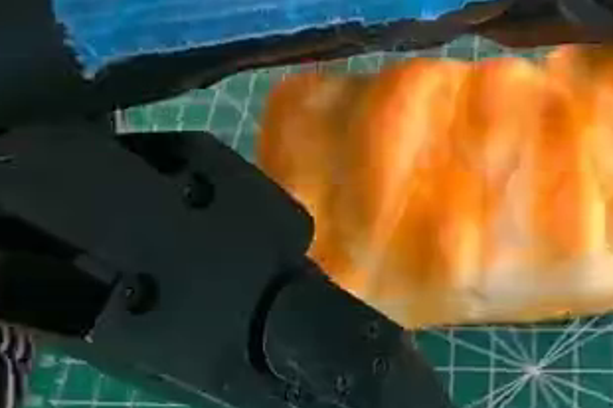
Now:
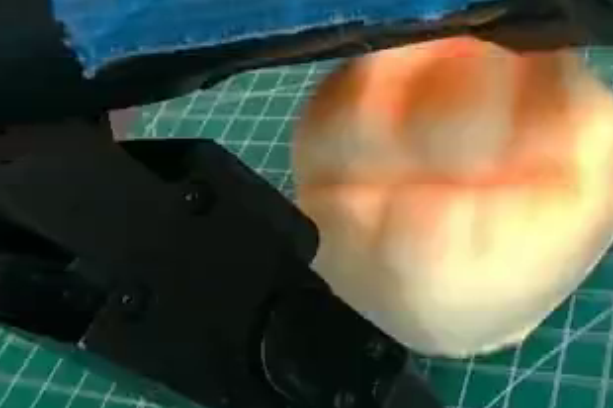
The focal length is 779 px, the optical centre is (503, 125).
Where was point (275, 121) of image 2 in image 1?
out of view
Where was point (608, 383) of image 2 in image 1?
out of view
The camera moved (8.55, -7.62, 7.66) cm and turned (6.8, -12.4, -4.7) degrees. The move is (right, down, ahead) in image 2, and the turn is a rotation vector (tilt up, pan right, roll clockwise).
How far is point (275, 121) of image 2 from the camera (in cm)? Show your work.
Match in image 1: out of view, so can't triangulate
Depth by eye ≈ 23.4 cm
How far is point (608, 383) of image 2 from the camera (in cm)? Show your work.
Match in image 1: out of view, so can't triangulate
Depth by eye ≈ 15.8 cm
